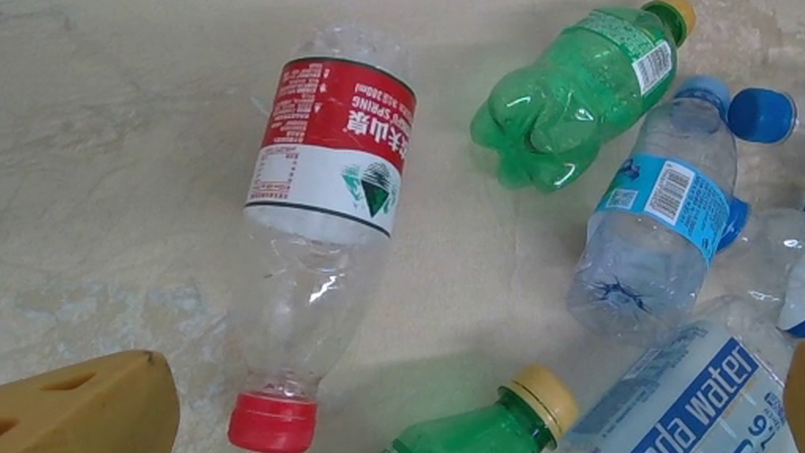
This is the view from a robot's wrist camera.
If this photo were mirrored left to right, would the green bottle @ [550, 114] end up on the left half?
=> yes
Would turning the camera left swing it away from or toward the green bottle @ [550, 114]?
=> away from
